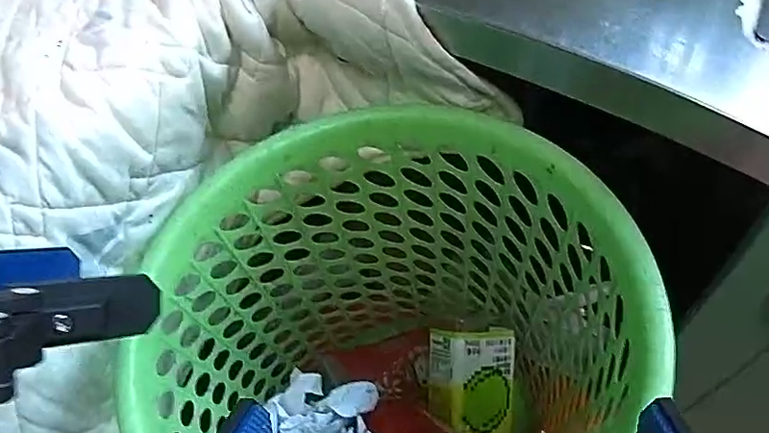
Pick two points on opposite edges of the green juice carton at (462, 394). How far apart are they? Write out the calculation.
Actual span ~ 6.3 cm
Opposite edges: (427, 394), (513, 396)
Apparent span = sqrt((513 - 427)**2 + (396 - 394)**2) = 86 px
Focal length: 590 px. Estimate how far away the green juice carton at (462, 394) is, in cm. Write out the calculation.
Distance from the camera = focal length * actual span / apparent span = 590 * 6.3 / 86 = 43.2 cm
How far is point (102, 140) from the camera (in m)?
0.265
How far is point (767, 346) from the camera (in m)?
0.370
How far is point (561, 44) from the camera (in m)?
0.273
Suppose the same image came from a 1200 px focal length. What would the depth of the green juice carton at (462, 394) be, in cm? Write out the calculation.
Distance from the camera = focal length * actual span / apparent span = 1200 * 6.3 / 86 = 87.9 cm
